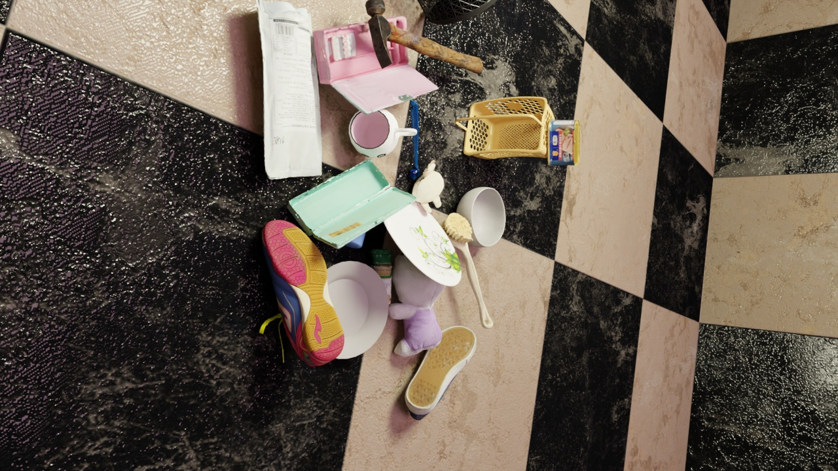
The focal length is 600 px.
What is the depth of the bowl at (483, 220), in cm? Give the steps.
Edges: (480, 187), (480, 246)
Real size ≈ 13.3 cm
Size in pixels = 246 − 187 = 59 px
Distance = focal length × real size / size in pixels = 600 × 13.3 / 59 = 135.3 cm
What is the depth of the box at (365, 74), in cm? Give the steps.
Edges: (314, 31), (411, 99)
Real size ≈ 21.2 cm
Size in pixels = √((411 − 314)² + (99 − 31)²) = 118 px
Distance = focal length × real size / size in pixels = 600 × 21.2 / 118 = 107.8 cm
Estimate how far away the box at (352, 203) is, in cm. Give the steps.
Edges: (304, 231), (387, 179)
Real size ≈ 16.6 cm
Size in pixels = √((387 − 304)² + (231 − 179)²) = 98 px
Distance = focal length × real size / size in pixels = 600 × 16.6 / 98 = 101.6 cm
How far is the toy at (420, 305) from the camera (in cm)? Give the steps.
Edges: (405, 256), (397, 355)
Real size ≈ 19.6 cm
Size in pixels = √((405 − 397)² + (355 − 256)²) = 99 px
Distance = focal length × real size / size in pixels = 600 × 19.6 / 99 = 118.8 cm
